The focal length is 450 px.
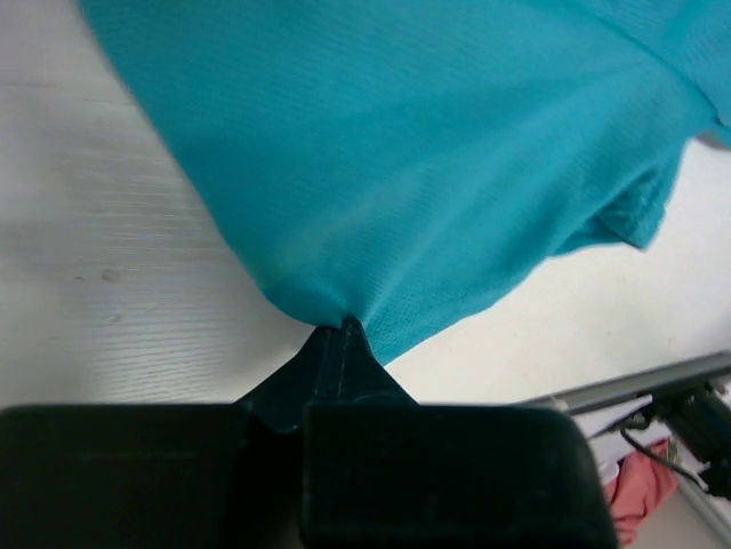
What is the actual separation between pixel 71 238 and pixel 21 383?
5.5 cm

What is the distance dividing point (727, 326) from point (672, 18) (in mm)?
371

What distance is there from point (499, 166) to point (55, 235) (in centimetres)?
12.0

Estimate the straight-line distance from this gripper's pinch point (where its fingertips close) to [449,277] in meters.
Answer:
0.047

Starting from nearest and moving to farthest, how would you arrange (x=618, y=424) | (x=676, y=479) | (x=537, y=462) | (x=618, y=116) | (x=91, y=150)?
(x=537, y=462) → (x=91, y=150) → (x=618, y=116) → (x=618, y=424) → (x=676, y=479)

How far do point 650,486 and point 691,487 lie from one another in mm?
79

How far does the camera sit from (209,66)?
3.44 inches

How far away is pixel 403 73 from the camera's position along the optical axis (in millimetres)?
105

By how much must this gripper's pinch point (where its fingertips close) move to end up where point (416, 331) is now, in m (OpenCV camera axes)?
(0.029, 0.004, 0.030)

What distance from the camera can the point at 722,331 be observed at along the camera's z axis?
1.296ft

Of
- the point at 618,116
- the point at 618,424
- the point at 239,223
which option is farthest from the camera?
the point at 618,424

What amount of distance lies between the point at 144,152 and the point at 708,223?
258 millimetres

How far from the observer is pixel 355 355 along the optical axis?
108 millimetres

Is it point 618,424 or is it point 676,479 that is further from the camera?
point 676,479

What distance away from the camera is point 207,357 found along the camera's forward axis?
5.83 inches

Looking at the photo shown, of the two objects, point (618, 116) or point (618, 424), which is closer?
point (618, 116)

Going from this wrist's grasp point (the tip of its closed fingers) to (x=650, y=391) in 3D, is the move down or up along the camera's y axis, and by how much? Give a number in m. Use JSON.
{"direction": "down", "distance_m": 0.088}

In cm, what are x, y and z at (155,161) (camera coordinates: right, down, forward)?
(-4.3, -2.5, 9.6)

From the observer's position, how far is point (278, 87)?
0.096 metres

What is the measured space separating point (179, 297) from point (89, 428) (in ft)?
0.317

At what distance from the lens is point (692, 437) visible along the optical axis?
466 mm

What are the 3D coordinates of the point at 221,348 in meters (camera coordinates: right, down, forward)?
(-0.045, 0.023, 0.148)

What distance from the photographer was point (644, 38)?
12.6cm

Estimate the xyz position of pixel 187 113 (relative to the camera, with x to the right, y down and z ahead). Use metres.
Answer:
(-0.035, -0.034, 0.092)

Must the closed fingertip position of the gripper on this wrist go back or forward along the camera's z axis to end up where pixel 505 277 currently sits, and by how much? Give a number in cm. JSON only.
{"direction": "forward", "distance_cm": 2.6}

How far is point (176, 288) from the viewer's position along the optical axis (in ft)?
0.403

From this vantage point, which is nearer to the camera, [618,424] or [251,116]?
[251,116]
